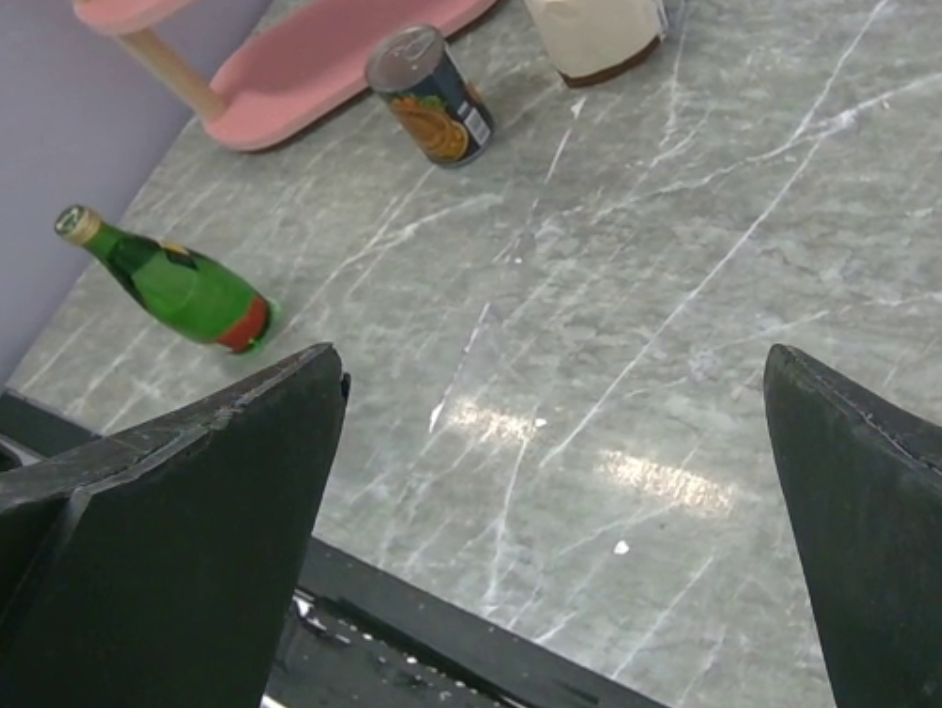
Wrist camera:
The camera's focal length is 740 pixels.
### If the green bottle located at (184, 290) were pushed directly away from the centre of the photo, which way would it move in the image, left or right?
Left

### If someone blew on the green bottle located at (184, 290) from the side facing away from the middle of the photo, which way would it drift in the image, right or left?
Right

